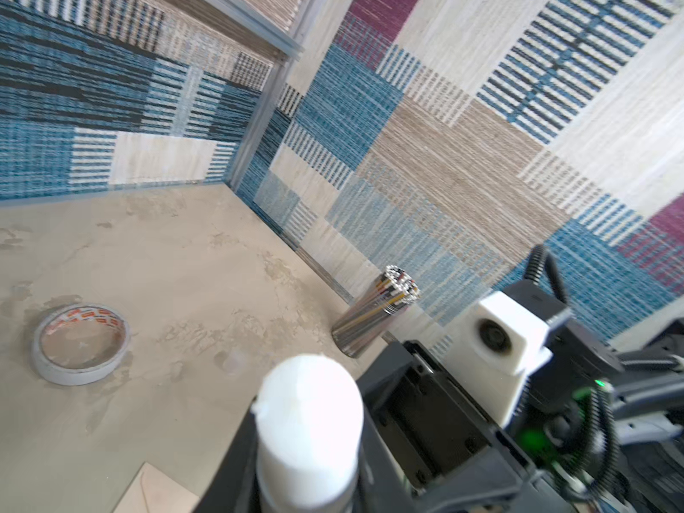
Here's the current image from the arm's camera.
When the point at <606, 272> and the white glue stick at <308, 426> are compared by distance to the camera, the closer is the white glue stick at <308, 426>.
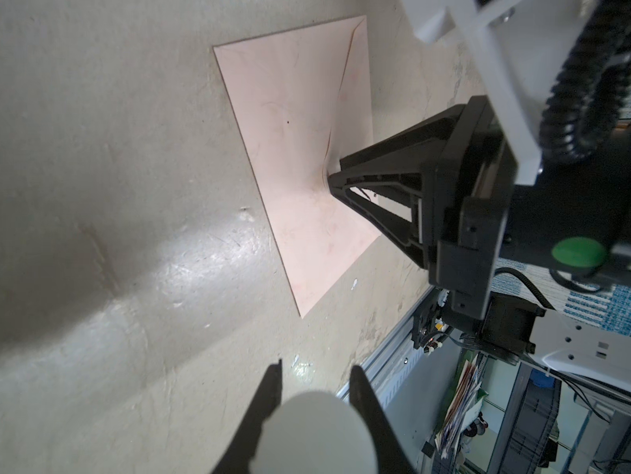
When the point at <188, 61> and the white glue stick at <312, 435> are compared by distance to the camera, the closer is the white glue stick at <312, 435>.
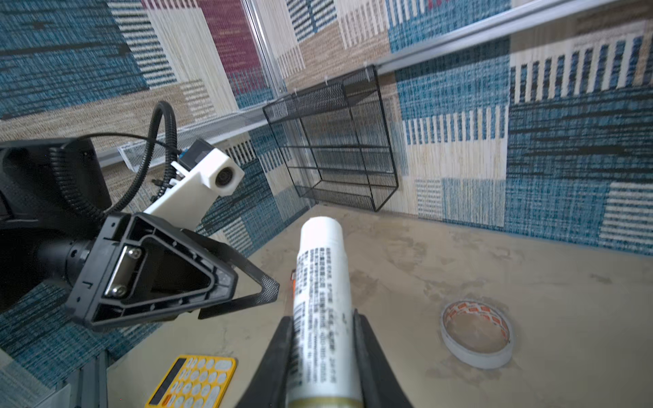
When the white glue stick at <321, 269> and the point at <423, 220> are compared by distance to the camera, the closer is the white glue stick at <321, 269>.
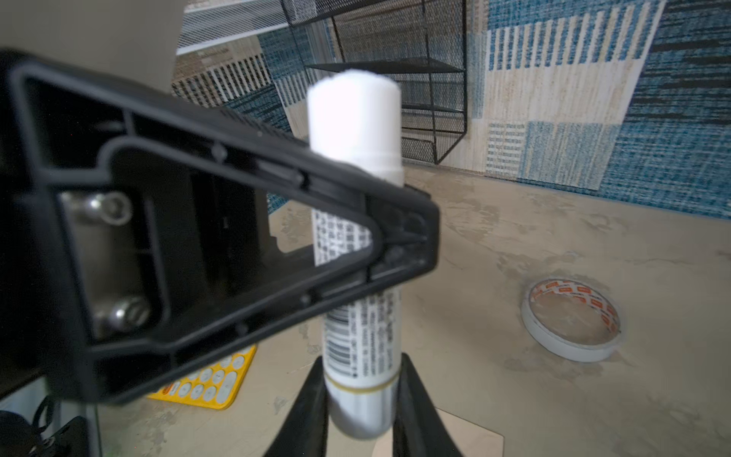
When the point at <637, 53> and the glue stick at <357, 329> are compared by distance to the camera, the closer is the glue stick at <357, 329>.
